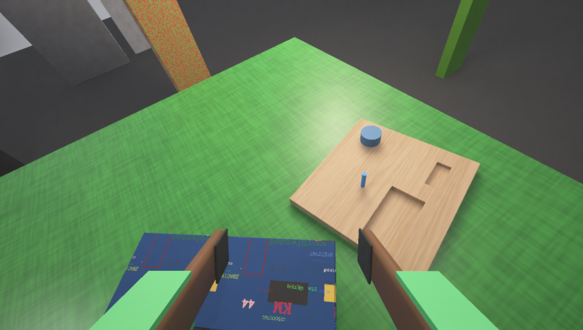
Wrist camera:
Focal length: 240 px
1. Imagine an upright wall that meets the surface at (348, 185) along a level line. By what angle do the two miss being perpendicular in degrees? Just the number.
0
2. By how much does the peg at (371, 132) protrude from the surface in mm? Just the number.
15
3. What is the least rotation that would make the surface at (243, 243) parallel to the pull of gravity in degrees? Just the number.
90
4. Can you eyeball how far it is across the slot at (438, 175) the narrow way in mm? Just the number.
16
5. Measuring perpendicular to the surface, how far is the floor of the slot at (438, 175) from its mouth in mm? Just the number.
5
